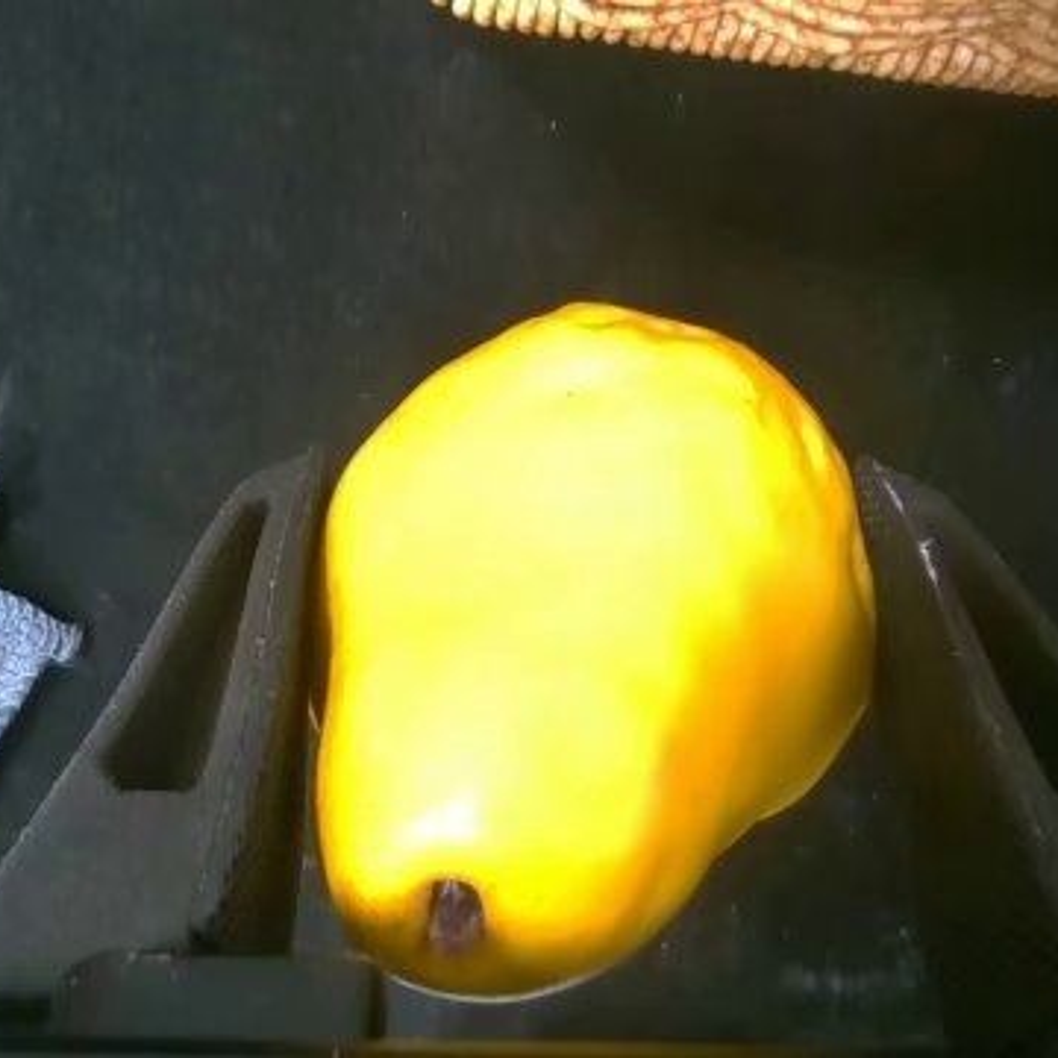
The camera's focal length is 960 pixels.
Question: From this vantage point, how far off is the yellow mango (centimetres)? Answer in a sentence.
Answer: The yellow mango sits 9.4 centimeters from the camera.

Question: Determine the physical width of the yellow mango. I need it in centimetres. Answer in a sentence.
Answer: The real-world width of the yellow mango is close to 6.5 centimeters.

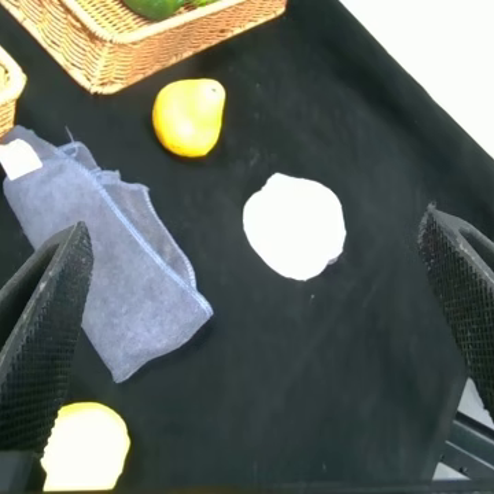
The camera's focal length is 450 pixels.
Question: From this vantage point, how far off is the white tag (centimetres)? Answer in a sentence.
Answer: The white tag sits 33.0 centimeters from the camera.

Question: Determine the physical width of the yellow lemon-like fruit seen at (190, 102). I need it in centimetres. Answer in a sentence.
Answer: The real-world width of the yellow lemon-like fruit seen at (190, 102) is close to 6.5 centimeters.

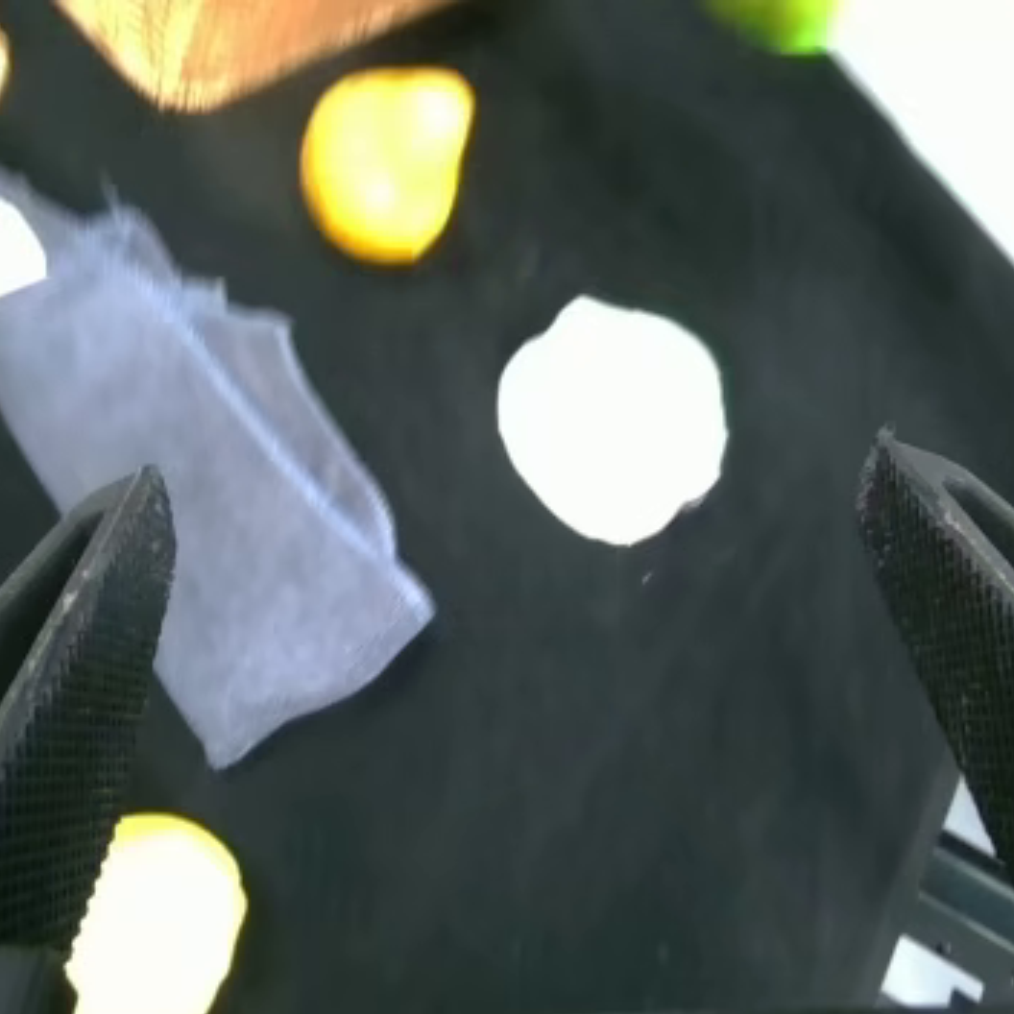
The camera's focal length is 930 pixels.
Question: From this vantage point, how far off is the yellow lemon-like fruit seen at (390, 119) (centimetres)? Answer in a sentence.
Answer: The yellow lemon-like fruit seen at (390, 119) sits 37.5 centimeters from the camera.

